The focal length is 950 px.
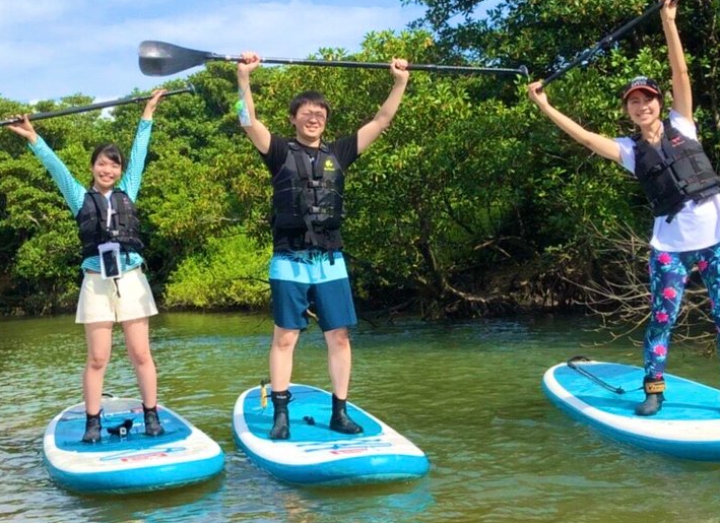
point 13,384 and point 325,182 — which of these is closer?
point 325,182

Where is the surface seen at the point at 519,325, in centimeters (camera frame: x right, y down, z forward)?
(253, 100, 1573)

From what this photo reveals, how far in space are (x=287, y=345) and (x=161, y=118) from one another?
124 feet

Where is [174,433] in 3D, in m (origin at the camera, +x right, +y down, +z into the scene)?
(-1.15, 1.05, 5.85)

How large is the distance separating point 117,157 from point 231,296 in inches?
746

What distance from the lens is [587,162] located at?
1544 centimetres

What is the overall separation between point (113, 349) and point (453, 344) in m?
5.54

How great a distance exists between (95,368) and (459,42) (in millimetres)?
14101

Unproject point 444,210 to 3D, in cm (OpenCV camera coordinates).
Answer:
(156, -97, 1800)

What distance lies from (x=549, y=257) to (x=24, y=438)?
488 inches

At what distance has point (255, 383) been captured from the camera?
991cm

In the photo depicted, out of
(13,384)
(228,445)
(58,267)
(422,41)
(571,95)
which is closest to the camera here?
(228,445)

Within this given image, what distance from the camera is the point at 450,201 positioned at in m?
17.4

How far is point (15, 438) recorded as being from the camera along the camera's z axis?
7.20 meters

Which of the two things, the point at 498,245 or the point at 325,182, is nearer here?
the point at 325,182

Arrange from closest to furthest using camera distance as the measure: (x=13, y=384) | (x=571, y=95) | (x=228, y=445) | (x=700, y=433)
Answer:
(x=700, y=433) → (x=228, y=445) → (x=13, y=384) → (x=571, y=95)

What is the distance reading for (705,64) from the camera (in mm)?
14800

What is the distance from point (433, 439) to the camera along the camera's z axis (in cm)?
643

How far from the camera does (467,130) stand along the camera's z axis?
1593 cm

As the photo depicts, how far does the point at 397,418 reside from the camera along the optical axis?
734 cm

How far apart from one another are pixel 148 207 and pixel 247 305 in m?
6.89

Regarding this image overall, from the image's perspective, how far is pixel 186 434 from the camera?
580 cm

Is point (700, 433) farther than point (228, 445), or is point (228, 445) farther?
point (228, 445)
